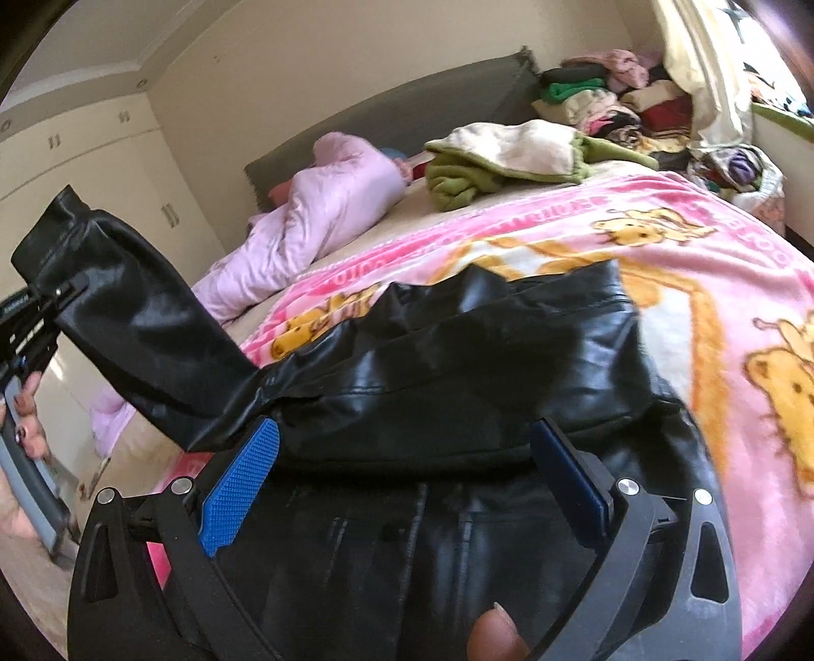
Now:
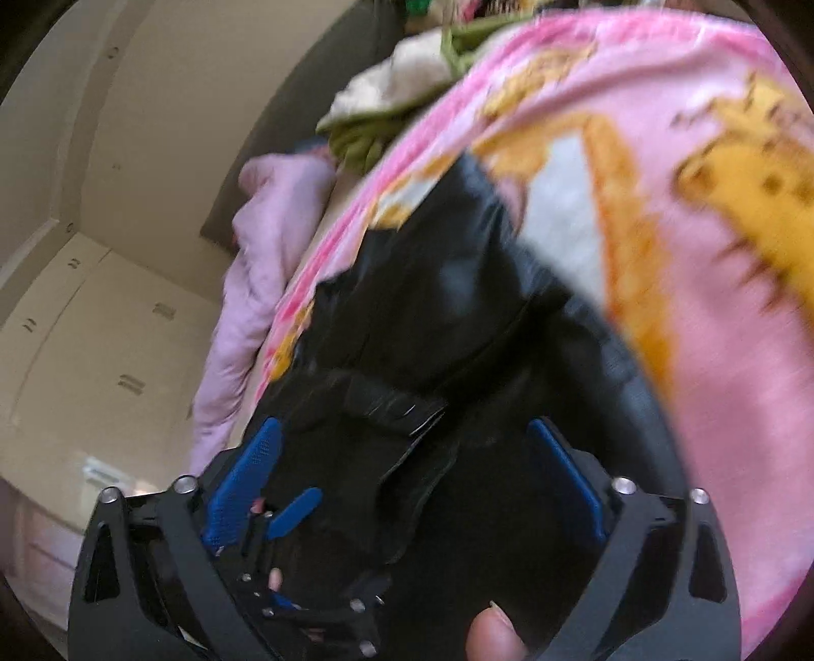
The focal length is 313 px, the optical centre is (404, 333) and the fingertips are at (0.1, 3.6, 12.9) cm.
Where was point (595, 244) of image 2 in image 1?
[688, 379]
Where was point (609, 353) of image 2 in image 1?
[702, 451]
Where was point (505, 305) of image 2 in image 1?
[635, 396]
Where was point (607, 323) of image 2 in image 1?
[700, 432]
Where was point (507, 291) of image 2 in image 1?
[639, 385]
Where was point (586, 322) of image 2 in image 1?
[692, 428]
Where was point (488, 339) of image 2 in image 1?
[611, 416]
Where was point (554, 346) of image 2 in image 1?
[662, 439]
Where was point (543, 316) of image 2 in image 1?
[659, 415]
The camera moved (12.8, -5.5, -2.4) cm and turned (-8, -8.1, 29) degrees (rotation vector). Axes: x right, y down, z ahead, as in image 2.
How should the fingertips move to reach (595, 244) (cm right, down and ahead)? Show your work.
Match in image 1: (688, 379)
Lens distortion: too large to triangulate
Depth ≈ 16.7 cm
Right of the camera ≈ 12.2 cm
Down from the camera ≈ -5.6 cm
Offset = (right, down, depth) - fingertips = (12.2, -5.6, 16.7) - (0.1, 3.6, 12.9) = (12.1, -9.2, 3.8) cm
Between the fingers? no
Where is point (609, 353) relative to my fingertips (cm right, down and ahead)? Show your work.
Match in image 1: (702, 451)
Lens distortion: too large to triangulate
Depth ≈ 11.9 cm
Right of the camera ≈ 9.3 cm
Down from the camera ≈ 0.9 cm
Offset = (right, down, depth) - fingertips = (9.3, 0.9, 11.9) - (0.1, 3.6, 12.9) = (9.2, -2.7, -1.0) cm
Between the fingers? no
